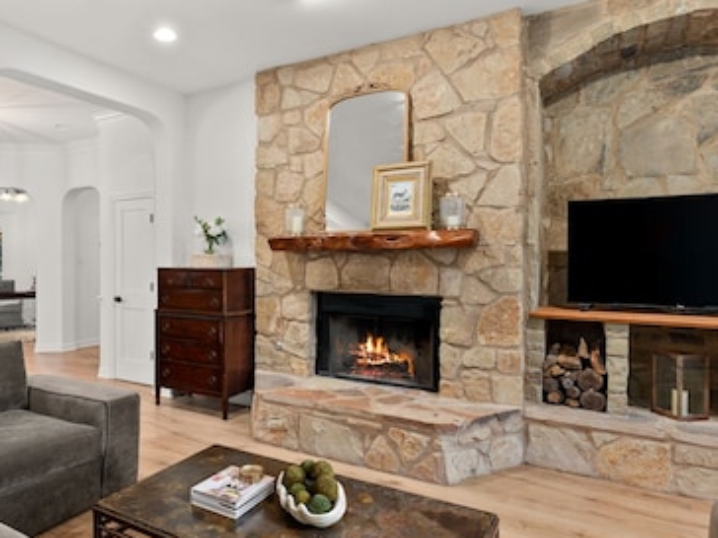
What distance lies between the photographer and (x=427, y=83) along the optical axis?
3631 millimetres

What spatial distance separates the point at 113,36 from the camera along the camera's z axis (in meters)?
3.32

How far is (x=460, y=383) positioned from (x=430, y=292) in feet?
2.00

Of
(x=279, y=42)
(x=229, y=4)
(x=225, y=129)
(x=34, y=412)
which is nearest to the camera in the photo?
(x=34, y=412)

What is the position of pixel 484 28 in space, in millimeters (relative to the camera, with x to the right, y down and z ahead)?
(749, -1506, 3440)

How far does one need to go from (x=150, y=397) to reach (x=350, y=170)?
2.72m

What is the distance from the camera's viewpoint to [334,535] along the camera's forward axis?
1.66m

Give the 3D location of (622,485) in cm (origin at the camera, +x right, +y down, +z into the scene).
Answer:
(141, 119, 320)

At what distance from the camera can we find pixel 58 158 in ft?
21.4

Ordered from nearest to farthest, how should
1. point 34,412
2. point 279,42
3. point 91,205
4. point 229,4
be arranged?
point 34,412 < point 229,4 < point 279,42 < point 91,205

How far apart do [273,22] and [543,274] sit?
248cm

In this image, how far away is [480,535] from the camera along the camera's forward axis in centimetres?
173

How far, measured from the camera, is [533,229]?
3.58m

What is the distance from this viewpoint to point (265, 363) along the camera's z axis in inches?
164

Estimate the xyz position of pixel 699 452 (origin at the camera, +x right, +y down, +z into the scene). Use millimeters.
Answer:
(1737, 957, 3112)

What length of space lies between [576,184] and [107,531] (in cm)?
348

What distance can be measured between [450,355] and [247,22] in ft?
8.28

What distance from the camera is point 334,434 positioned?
338 cm

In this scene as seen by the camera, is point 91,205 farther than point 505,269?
Yes

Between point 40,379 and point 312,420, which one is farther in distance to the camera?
point 312,420

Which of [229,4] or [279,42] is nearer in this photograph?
[229,4]

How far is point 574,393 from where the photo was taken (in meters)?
3.57

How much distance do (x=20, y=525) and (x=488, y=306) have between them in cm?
278
